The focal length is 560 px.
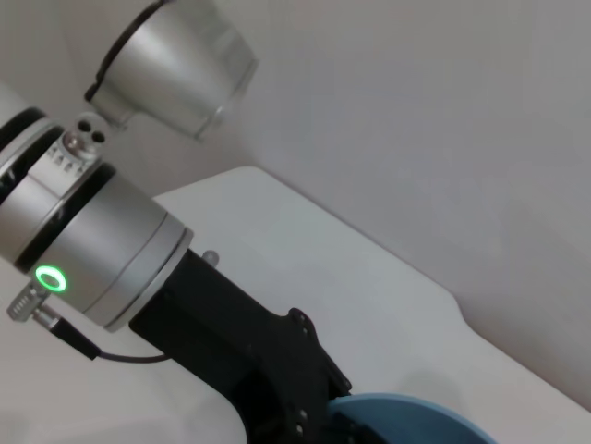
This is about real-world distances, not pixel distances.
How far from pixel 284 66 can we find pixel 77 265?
395 millimetres

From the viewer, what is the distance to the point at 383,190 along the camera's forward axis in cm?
55.1

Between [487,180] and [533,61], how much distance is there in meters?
0.10

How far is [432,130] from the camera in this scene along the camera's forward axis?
1.523ft

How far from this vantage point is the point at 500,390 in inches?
16.75

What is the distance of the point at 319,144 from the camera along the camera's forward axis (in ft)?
2.00

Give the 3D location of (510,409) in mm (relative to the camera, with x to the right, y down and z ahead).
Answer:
(152, 135, 411)

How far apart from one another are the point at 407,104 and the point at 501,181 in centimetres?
10.5

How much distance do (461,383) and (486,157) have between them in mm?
174

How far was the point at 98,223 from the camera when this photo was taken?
25.9cm

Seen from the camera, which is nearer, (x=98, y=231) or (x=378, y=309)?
(x=98, y=231)

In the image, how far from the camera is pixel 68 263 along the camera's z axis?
0.26 m

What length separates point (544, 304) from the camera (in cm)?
44.1

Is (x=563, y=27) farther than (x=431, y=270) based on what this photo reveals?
No

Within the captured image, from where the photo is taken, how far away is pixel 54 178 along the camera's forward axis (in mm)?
249

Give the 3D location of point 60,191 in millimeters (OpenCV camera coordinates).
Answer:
(-107, -14, 249)

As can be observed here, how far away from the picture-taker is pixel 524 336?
18.48 inches

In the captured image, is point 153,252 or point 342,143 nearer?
point 153,252

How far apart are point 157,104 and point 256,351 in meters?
0.14

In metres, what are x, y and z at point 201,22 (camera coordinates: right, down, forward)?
(-0.040, -0.080, 0.224)

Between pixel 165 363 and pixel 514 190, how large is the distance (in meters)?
0.31
